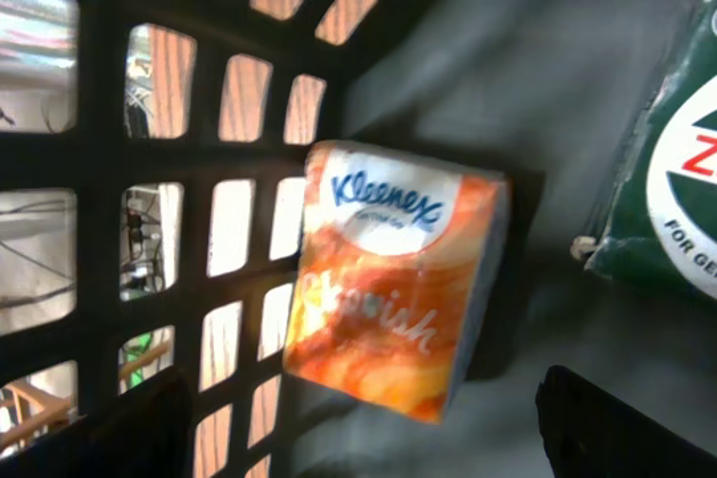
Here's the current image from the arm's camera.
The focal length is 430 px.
### Which way in the image would the orange Kleenex pack need to slide to cover the green packet at 692,237, left or right?
Options: left | right
right

### Would 'it's to the left of the green packet at 692,237' be a correct hint for locating the orange Kleenex pack in this photo?
Options: yes | no
yes

